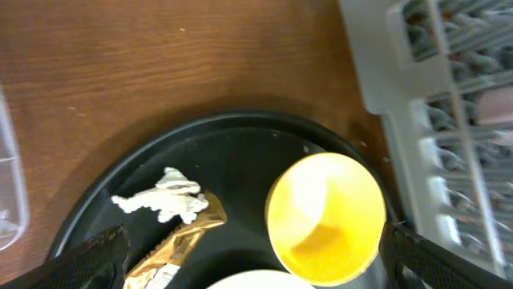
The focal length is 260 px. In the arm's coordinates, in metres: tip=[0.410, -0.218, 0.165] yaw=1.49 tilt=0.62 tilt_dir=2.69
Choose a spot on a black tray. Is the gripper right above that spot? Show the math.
Black tray: pixel (232, 149)
Where the gripper would land: (215, 200)
Offset right in the picture ≈ 0.018 m
Offset up in the picture ≈ 0.049 m
Picture right, in the arm's axes = (cos(yaw), sin(yaw)) = (cos(1.49), sin(1.49)) = (0.081, 0.997)
Picture up, in the arm's axes = (-sin(yaw), cos(yaw)) = (-0.997, 0.081)
Move = offset right × picture right + offset up × picture up = 0.018 × (0.081, 0.997) + 0.049 × (-0.997, 0.081) = (-0.047, 0.022) m
Target = tip + move = (0.410, -0.218) + (-0.047, 0.022) = (0.363, -0.196) m
Distance to move = √((-0.047)² + 0.022²) = 0.052 m
Lined up (within 0.02 m)? 0.052 ≥ 0.02, so no
